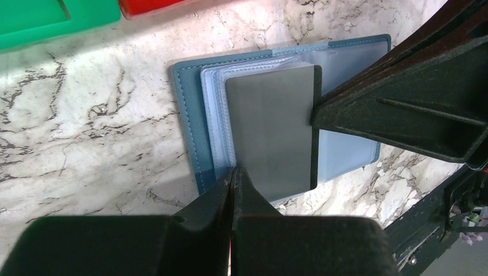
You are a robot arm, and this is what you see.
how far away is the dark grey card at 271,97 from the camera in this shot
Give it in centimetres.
roughly 14.4 centimetres
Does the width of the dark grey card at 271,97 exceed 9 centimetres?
no
